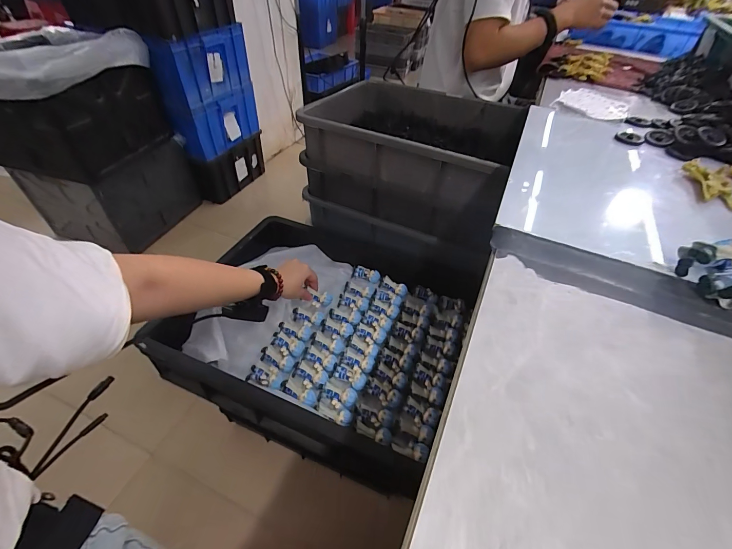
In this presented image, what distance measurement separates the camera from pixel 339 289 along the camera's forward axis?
735mm

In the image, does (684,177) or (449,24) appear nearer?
(684,177)

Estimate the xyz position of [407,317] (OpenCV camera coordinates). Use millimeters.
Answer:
(82, 86, 661)

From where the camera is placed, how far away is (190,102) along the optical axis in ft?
3.963

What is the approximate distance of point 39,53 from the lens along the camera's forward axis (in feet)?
2.853

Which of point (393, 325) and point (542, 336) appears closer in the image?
point (542, 336)

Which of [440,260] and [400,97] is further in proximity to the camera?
[400,97]

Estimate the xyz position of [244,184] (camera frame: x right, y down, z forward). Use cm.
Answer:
(-59.9, -44.0, 163.9)

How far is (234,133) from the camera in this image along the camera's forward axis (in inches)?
57.33

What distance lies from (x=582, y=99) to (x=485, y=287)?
0.565 m

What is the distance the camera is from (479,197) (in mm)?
588

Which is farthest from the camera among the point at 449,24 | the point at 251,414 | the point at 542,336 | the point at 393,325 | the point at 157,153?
the point at 157,153

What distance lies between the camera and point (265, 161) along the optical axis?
1781mm

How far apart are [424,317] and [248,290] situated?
0.334 meters

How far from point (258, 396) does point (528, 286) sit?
0.401 meters

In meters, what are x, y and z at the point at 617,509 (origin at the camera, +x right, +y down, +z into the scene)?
(0.132, 0.123, 0.175)

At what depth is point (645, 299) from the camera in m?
0.284

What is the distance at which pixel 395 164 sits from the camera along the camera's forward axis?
62.8 cm

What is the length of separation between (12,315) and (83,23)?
4.740ft

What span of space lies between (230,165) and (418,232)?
45.37 inches

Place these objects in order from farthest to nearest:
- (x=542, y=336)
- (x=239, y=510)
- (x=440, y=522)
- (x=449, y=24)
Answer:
(x=449, y=24), (x=239, y=510), (x=542, y=336), (x=440, y=522)

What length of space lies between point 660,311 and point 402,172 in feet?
1.488

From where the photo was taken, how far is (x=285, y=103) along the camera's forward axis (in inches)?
68.83
